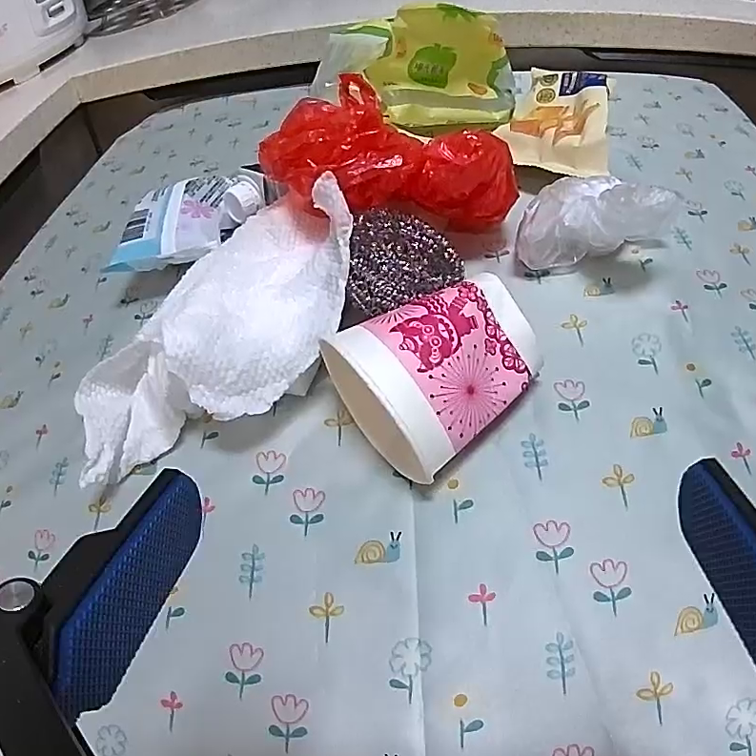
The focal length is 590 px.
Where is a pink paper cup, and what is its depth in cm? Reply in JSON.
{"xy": [430, 371], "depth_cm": 24.5}
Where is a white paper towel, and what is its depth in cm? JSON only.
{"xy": [229, 341], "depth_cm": 26.9}
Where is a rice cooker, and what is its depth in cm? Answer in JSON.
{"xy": [1, 6], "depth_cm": 53.8}
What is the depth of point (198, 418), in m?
0.295
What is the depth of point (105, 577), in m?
0.073
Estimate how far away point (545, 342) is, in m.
0.310
